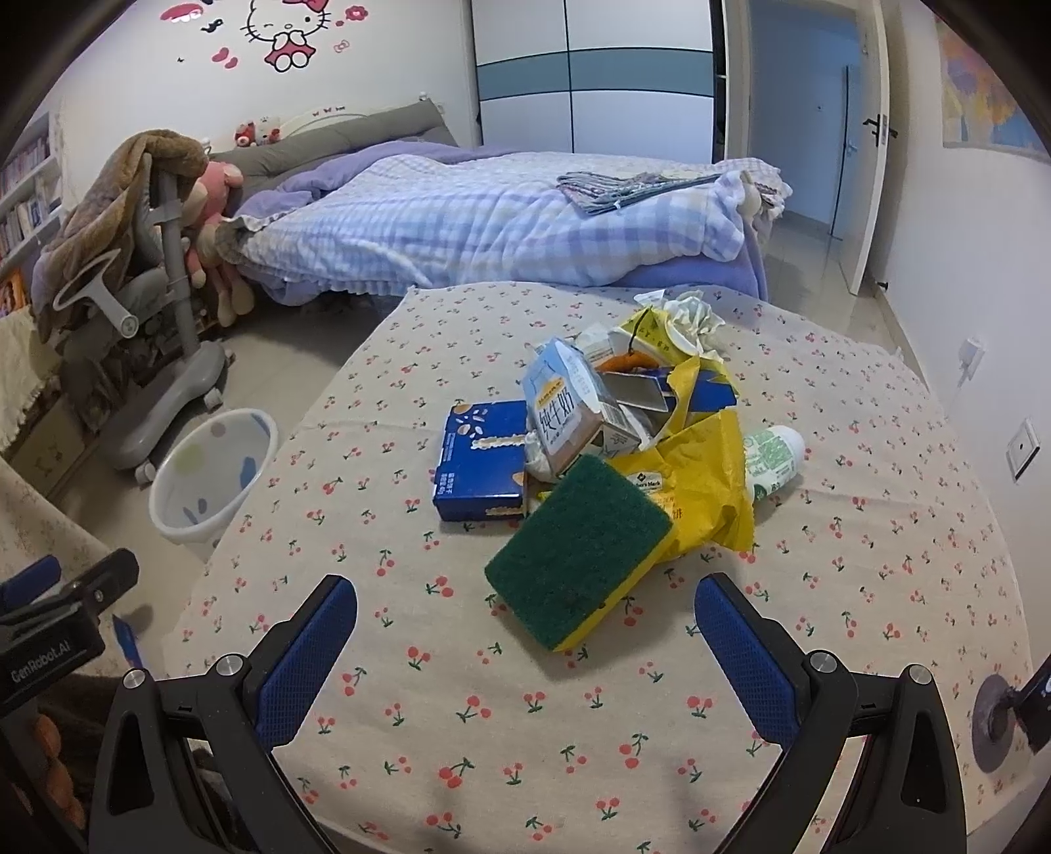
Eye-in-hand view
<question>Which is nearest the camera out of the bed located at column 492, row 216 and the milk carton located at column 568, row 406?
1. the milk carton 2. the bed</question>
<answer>1</answer>
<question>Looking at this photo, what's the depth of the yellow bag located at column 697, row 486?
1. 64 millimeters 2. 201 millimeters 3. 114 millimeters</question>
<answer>2</answer>
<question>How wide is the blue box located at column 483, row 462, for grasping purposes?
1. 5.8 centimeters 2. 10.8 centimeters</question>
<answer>1</answer>
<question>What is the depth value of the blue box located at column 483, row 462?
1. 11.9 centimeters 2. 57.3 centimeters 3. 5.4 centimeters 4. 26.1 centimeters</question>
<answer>4</answer>
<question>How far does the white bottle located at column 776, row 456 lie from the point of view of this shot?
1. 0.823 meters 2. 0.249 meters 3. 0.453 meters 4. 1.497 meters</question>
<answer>2</answer>
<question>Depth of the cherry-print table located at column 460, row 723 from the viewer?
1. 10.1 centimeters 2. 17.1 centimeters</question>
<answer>2</answer>
